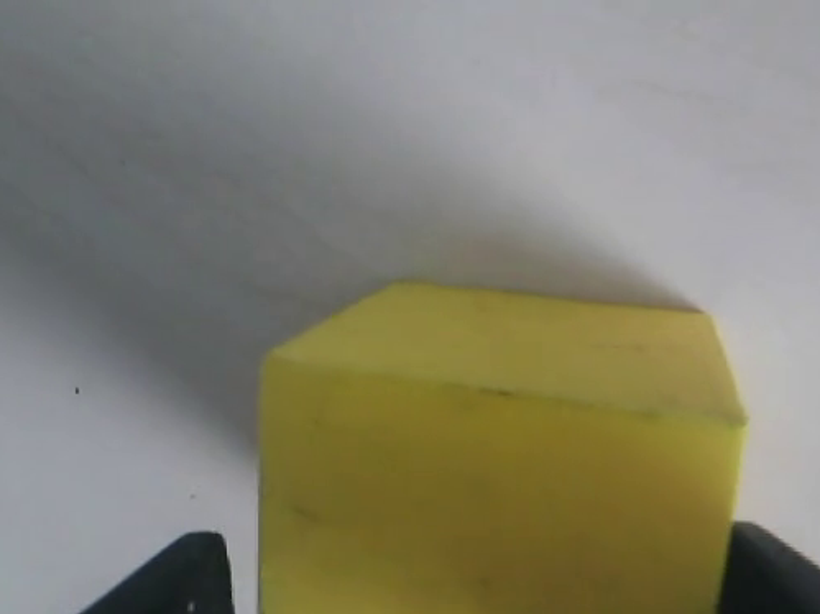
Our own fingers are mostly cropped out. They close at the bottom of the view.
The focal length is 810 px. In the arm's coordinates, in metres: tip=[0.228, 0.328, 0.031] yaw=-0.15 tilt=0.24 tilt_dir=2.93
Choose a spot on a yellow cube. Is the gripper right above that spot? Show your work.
Yellow cube: at (502, 468)
Where the gripper would land: (471, 588)
Error right in the picture ≈ 0.005 m
Error up in the picture ≈ 0.027 m
Picture right, in the arm's axes = (cos(yaw), sin(yaw)) = (cos(-0.15), sin(-0.15)) = (0.989, -0.149)
Picture up, in the arm's axes = (-sin(yaw), cos(yaw)) = (0.149, 0.989)
Move = error right × picture right + error up × picture up = 0.005 × (0.989, -0.149) + 0.027 × (0.149, 0.989) = (0.009, 0.026) m
Goal = tip + move = (0.228, 0.328) + (0.009, 0.026) = (0.237, 0.354) m
Length of the move = √(0.009² + 0.026²) = 0.028 m
Lined up (within 0.02 m)? 0.028 ≥ 0.02, so no
